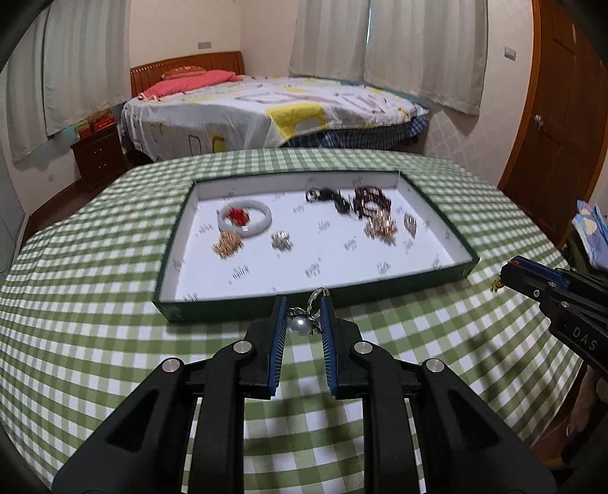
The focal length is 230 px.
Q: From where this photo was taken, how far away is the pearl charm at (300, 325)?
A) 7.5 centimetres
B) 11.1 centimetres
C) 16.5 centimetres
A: B
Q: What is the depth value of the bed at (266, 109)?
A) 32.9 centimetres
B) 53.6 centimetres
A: B
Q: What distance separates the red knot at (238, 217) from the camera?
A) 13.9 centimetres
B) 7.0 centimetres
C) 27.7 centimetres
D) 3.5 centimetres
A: C
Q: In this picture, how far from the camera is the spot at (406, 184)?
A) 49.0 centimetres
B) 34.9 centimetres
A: B
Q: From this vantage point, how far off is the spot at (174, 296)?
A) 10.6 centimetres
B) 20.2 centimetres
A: B
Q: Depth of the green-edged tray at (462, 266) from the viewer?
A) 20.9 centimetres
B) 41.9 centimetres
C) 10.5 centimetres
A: A
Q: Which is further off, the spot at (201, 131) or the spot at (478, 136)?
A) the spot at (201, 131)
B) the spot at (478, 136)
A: B
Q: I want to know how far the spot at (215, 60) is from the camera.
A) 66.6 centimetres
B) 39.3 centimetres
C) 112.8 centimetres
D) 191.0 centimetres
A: D
